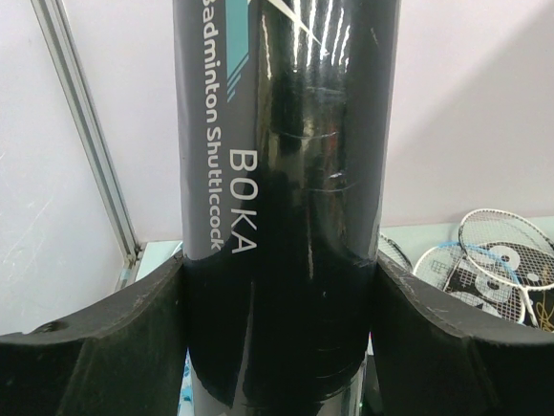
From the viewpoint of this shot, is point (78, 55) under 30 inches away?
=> yes
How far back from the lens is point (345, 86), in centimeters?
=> 9.2 centimeters
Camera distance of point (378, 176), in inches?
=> 4.3 inches
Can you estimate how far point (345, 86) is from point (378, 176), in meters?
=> 0.030 meters
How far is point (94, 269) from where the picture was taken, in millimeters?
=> 698 millimeters
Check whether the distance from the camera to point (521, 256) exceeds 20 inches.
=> yes
